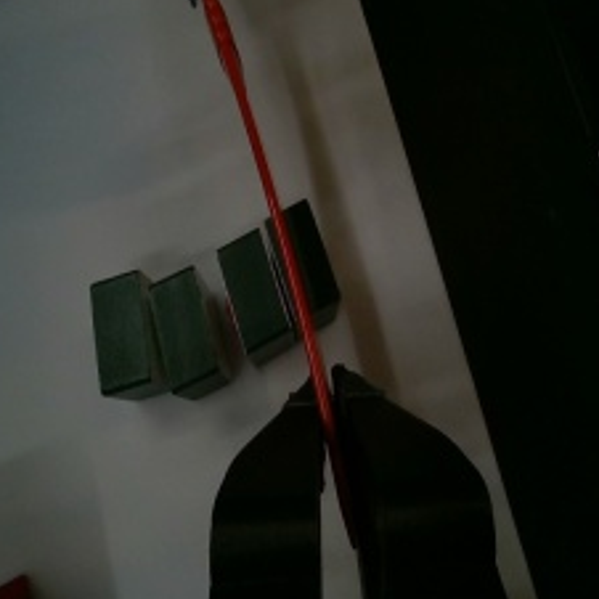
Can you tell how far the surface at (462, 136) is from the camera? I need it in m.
~0.230 metres
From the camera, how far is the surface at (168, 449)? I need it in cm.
~20.6 centimetres
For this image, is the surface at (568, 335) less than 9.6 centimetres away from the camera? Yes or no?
No
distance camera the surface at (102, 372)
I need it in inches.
~7.0 inches
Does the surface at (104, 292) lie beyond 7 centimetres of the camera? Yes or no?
Yes
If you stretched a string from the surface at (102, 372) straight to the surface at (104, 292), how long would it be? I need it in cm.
~2.7 centimetres
